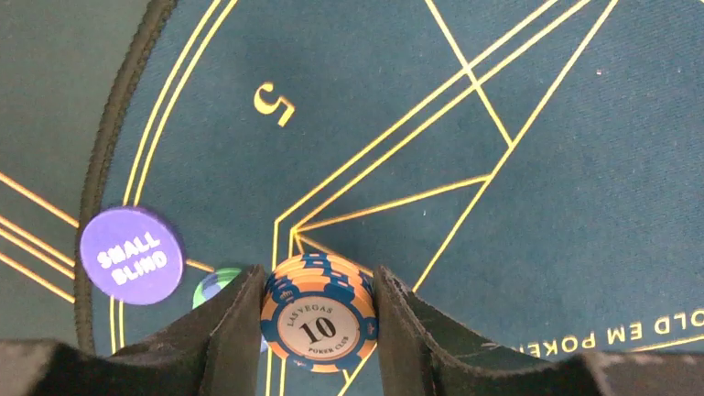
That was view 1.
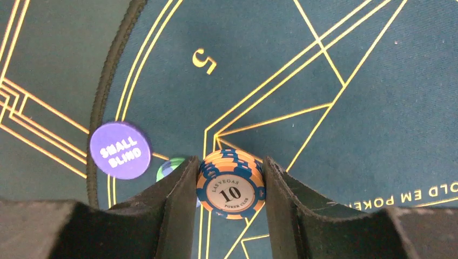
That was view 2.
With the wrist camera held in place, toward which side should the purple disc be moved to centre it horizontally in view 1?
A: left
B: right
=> B
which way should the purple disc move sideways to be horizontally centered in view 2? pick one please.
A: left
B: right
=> B
